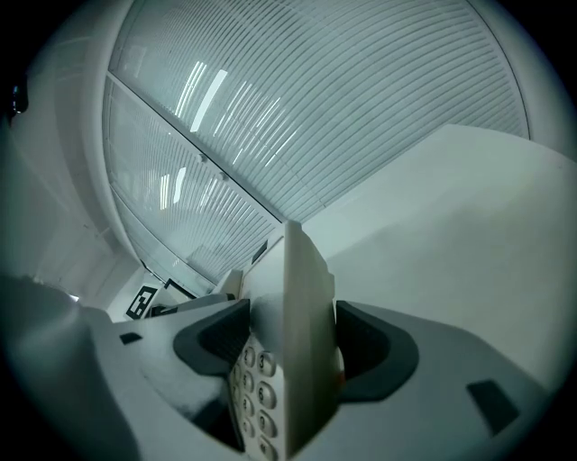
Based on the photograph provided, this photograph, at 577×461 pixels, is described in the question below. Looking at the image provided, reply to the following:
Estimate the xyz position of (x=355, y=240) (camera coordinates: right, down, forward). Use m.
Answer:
(0.134, 0.022, 0.261)

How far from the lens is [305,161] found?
387 mm

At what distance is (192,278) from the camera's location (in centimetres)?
136.9

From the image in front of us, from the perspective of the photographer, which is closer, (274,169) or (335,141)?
(335,141)

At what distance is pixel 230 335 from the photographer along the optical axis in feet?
0.239

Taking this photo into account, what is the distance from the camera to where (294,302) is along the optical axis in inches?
2.93

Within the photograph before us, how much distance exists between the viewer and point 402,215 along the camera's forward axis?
20.3cm

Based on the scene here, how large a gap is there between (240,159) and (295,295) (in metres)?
0.485

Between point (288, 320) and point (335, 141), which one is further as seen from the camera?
point (335, 141)

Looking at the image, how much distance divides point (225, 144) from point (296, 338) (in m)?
0.541

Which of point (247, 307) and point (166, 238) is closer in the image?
point (247, 307)

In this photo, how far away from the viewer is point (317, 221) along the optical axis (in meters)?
0.445

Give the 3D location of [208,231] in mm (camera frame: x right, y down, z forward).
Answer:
(-456, 10, 703)

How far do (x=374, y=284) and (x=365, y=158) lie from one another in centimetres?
34.2

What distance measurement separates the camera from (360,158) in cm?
33.9

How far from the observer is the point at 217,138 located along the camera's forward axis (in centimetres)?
39.0

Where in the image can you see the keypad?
[254,383]

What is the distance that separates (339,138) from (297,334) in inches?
16.65
